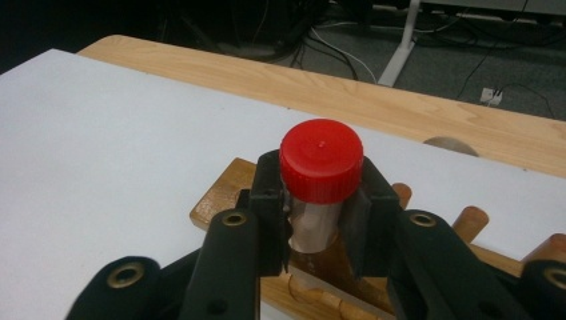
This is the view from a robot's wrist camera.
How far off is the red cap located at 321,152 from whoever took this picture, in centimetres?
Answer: Depth: 6.2 cm.
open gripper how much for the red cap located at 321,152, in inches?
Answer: Close to 0.7 in.
